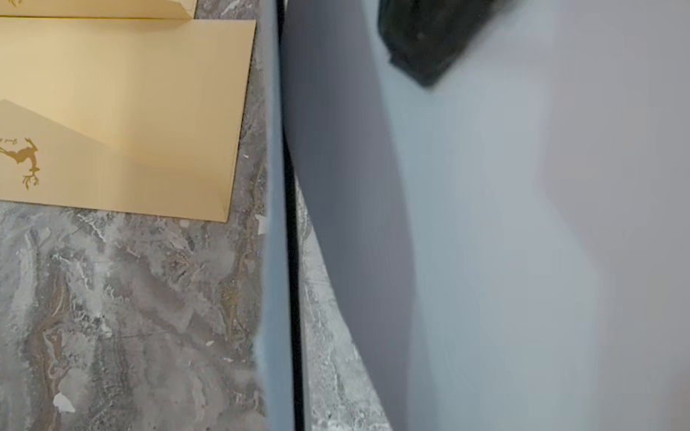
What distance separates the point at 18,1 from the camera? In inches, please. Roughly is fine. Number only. 11
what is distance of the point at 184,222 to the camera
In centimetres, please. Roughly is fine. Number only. 25
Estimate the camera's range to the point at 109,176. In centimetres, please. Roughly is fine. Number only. 26
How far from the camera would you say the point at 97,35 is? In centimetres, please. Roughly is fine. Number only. 28
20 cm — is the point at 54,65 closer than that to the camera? no
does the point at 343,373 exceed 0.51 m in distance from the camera no
